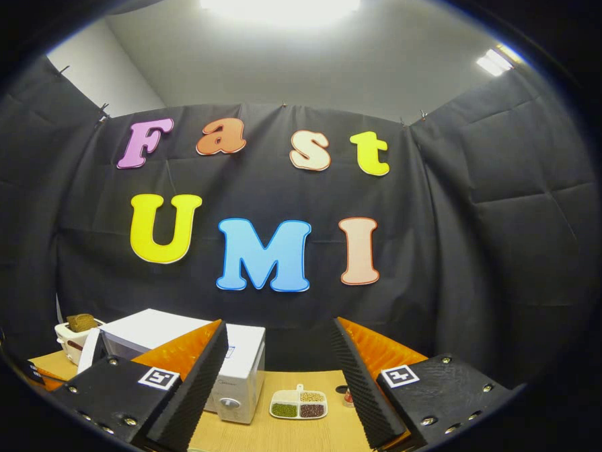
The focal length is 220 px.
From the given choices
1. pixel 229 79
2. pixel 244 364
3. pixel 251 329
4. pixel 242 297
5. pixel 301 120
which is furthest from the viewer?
pixel 229 79

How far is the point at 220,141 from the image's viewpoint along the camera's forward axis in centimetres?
80.6

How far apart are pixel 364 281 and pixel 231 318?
52.1 centimetres

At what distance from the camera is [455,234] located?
667 mm

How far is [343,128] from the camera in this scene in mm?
933

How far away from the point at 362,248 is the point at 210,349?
30.09 inches

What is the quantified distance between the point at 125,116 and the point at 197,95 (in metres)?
1.49

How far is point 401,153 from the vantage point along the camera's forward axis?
36.44 inches

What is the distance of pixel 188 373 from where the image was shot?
66 millimetres

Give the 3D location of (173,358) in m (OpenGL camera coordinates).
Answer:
(-0.063, -0.078, -0.076)

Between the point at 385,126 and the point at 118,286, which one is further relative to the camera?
the point at 385,126

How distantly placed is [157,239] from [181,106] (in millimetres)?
768

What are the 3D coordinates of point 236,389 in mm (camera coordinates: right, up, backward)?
(-107, -340, -269)

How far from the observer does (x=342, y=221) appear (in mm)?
815

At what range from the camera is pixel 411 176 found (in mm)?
878

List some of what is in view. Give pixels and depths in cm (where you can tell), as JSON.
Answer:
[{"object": "microwave", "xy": [243, 362], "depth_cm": 33.9}, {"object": "divided dish", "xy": [298, 404]}]

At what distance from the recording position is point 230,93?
6.052 ft

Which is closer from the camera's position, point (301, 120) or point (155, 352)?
point (155, 352)
